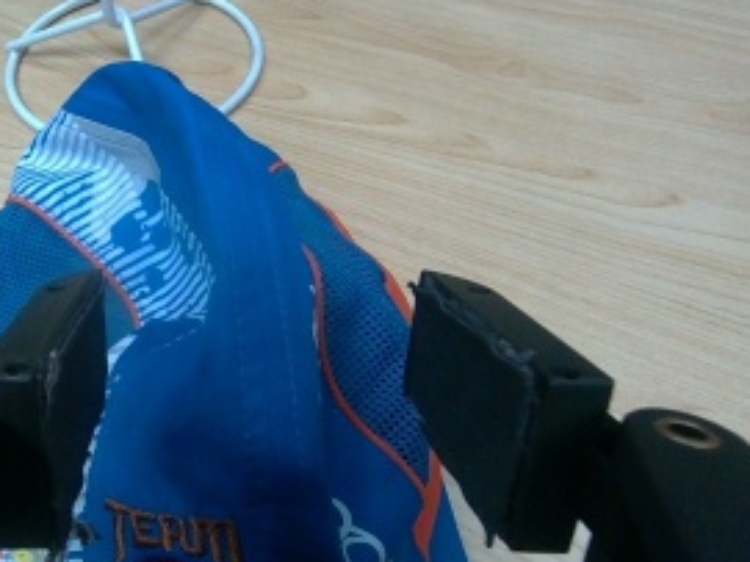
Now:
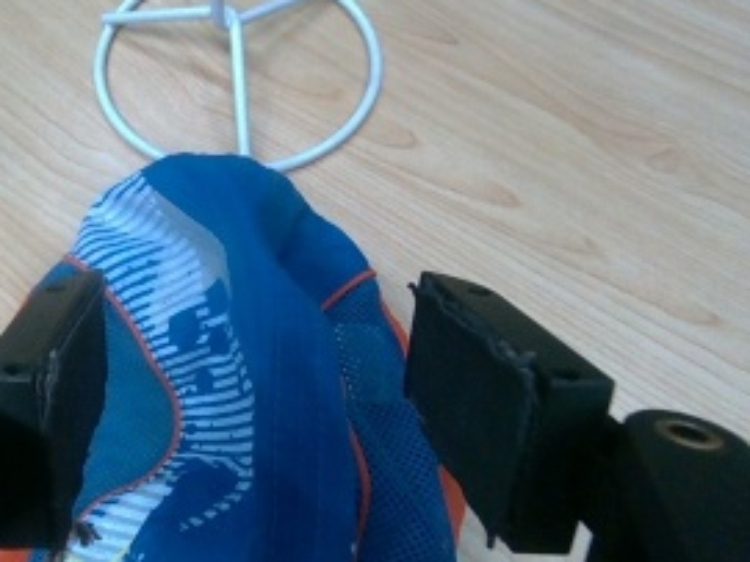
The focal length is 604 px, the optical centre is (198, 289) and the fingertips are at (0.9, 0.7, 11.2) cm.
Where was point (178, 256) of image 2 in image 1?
[110, 174]
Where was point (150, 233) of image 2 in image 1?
[81, 163]
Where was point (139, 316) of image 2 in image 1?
[83, 235]
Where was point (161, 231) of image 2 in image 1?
[91, 157]
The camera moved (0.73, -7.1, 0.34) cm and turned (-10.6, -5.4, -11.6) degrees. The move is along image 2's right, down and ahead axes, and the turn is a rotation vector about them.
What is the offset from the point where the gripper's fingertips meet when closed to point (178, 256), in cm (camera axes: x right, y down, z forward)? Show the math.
Same point in image 1: (110, 174)
Lens distortion: small
With the camera's turn undone = (110, 174) rotated by (10.6, 5.4, 11.6) degrees = (202, 44)
Shift in y = 44 − 256 = -212 px
Pixels from centre = 44 − 289 = -245 px
Depth = (focal length × move down − pixels from centre × move ahead) / shift = (604 × (-7.1) − (-245) × 0.34) / (-212) = (-4288.4 − (-83.3)) / (-212) = -4205.1 / (-212) = 19.8 cm
Right of the camera = (x − centre x) × depth / focal length = (178 − 198) × 19.8 / 604 = -0.7 cm
Down from the camera = (y − centre y) × depth / focal length = (256 − 289) × 19.8 / 604 = -1.1 cm
From the fingertips = (right, down, depth) − fingertips = (-0.7, -1.1, 19.8) − (0.9, 0.7, 11.2) = (-1.6, -1.8, 8.6) cm
Between the fingers? no
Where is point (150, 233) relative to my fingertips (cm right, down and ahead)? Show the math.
Same point in image 1: (81, 163)
Lens distortion: small
With the camera's turn undone = (81, 163) rotated by (10.6, 5.4, 11.6) degrees = (174, 27)
Shift in y = 27 − 233 = -206 px
Pixels from centre = 27 − 289 = -262 px
Depth = (focal length × move down − pixels from centre × move ahead) / shift = (604 × (-7.1) − (-262) × 0.34) / (-206) = (-4288.4 − (-89.08)) / (-206) = -4199.32 / (-206) = 20.4 cm
Right of the camera = (x − centre x) × depth / focal length = (150 − 198) × 20.4 / 604 = -1.6 cm
Down from the camera = (y − centre y) × depth / focal length = (233 − 289) × 20.4 / 604 = -1.9 cm
From the fingertips = (right, down, depth) − fingertips = (-1.6, -1.9, 20.4) − (0.9, 0.7, 11.2) = (-2.5, -2.6, 9.2) cm
Between the fingers? no
